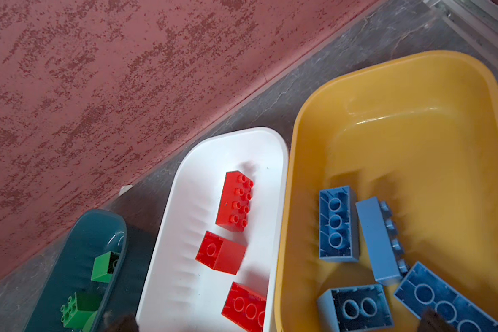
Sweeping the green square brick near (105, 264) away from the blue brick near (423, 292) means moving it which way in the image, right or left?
left
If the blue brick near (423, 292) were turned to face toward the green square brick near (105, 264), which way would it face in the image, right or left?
left
